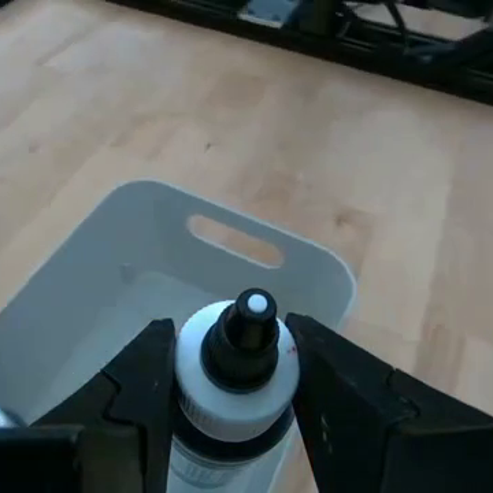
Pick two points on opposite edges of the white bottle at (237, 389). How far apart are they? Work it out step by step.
Real span ≈ 2.3 cm
Edge pixels: (178, 386), (293, 392)
Span in the image = √((293 - 178)² + (392 - 386)²) = 115 px
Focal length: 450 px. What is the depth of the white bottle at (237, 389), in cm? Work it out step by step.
Depth = focal length × real span / span in the image = 450 × 2.3 / 115 = 9.0 cm
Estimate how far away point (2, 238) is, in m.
0.323
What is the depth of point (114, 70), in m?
0.467
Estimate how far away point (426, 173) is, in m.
0.386
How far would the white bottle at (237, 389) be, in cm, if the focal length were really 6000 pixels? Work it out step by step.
Depth = focal length × real span / span in the image = 6000 × 2.3 / 115 = 120.0 cm
